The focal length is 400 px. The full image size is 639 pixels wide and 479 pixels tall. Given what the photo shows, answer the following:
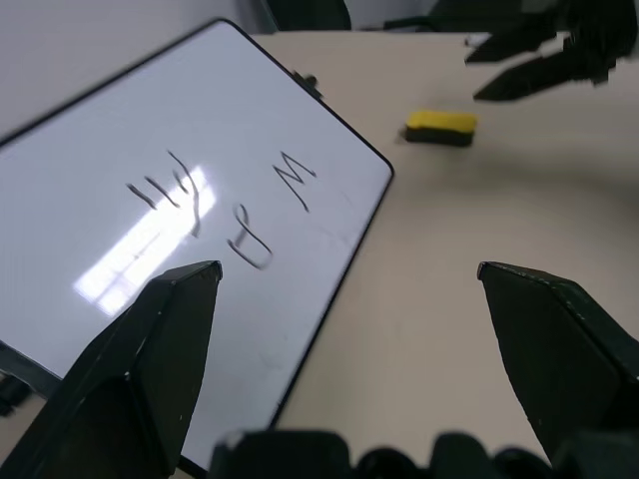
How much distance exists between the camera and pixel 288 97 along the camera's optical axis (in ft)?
1.159

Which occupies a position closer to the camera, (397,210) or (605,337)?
(605,337)

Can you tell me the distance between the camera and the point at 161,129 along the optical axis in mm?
266

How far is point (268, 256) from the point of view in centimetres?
28.1

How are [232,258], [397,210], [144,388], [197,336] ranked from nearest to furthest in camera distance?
[144,388]
[197,336]
[232,258]
[397,210]

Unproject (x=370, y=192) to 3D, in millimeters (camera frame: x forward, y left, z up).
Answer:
(379, -49, 47)

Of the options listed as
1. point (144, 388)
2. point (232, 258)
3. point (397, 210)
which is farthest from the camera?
point (397, 210)

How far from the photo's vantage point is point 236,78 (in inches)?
12.75

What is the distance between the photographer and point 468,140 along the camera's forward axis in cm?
41.1

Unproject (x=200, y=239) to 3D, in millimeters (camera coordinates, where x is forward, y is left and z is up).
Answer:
(254, 77, 1)

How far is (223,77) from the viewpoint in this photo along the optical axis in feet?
1.036

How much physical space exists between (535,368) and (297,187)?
261 millimetres

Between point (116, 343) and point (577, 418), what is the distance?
7.7 cm

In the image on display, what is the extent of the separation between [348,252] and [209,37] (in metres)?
0.211

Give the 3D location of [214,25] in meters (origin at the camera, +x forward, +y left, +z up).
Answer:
(0.326, 0.088, 0.181)

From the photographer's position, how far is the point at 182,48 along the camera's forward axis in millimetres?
298

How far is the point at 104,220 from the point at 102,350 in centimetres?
19.0

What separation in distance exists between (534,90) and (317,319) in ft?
0.788

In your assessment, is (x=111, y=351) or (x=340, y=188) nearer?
(x=111, y=351)

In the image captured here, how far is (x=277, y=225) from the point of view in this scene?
29.6cm

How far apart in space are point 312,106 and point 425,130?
13.6 cm

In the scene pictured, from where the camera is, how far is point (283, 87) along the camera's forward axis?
1.161 feet
